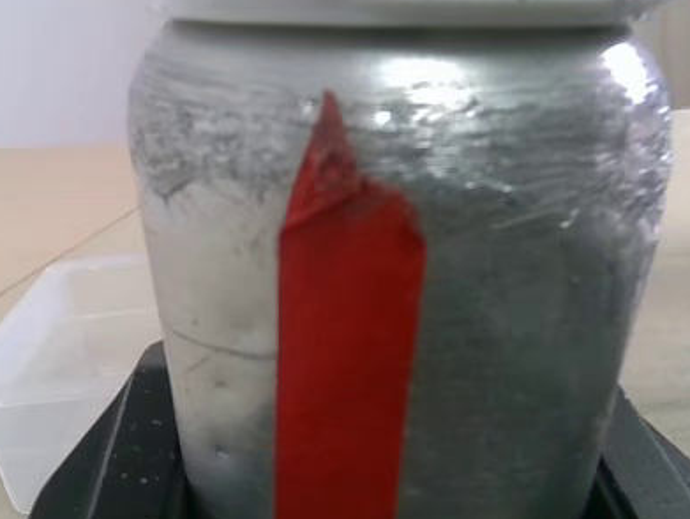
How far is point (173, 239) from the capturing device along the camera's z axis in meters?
0.061

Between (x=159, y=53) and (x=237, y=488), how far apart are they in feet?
0.131

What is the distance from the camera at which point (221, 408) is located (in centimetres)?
5.8

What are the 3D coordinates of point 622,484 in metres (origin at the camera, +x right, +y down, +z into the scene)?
(0.025, 0.020, 0.064)

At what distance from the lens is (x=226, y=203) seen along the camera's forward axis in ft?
0.197

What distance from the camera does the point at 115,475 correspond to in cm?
6.1

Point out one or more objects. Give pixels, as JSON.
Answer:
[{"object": "box", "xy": [67, 366]}]

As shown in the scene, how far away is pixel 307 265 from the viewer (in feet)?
0.199

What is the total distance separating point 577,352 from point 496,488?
0.044ft

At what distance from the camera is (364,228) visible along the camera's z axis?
60 millimetres

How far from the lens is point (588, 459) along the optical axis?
0.063 m

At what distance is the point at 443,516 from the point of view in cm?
5.9

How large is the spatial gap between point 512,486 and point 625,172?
2.8 centimetres

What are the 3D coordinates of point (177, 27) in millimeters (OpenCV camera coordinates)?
(-15, -21, 63)
